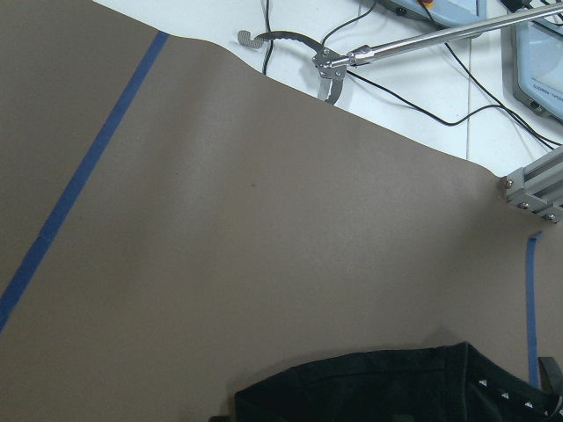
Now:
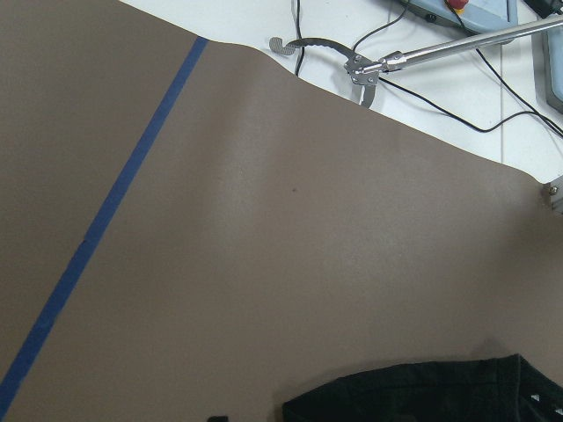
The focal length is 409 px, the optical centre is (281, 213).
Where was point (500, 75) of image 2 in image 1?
[468, 68]
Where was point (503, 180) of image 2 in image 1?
[461, 174]
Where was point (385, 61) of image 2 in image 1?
[353, 55]
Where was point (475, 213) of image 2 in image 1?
[431, 206]
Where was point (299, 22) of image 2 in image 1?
[268, 14]
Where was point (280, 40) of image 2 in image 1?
[248, 33]
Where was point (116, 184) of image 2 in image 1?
[72, 180]
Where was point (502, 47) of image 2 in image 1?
[471, 40]
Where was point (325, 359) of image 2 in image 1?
[280, 349]
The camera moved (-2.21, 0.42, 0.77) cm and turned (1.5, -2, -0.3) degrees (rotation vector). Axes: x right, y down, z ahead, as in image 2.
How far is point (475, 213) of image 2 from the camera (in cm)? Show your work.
Match in image 1: (431, 206)
Lens distortion: small
With the camera's turn undone = (431, 206) rotated by (-1.5, 2, 0.3) degrees = (447, 218)
Disparity in x = 447 − 475 = -28 px
Pixels from centre = 447 − 281 = 166 px
Depth = (focal length × move right − pixels from centre × move ahead) / disparity = (409 × (-2.21) − 166 × 0.77) / (-28) = (-903.89 − 127.82) / (-28) = -1031.71 / (-28) = 36.8 cm
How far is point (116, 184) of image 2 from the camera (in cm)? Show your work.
Match in image 1: (72, 180)
Lens distortion: small
With the camera's turn undone = (72, 180) rotated by (-1.5, 2, 0.3) degrees = (90, 190)
Disparity in x = 90 − 116 = -26 px
Pixels from centre = 90 − 281 = -191 px
Depth = (focal length × move right − pixels from centre × move ahead) / disparity = (409 × (-2.21) − (-191) × 0.77) / (-26) = (-903.89 − (-147.07)) / (-26) = -756.82 / (-26) = 29.1 cm
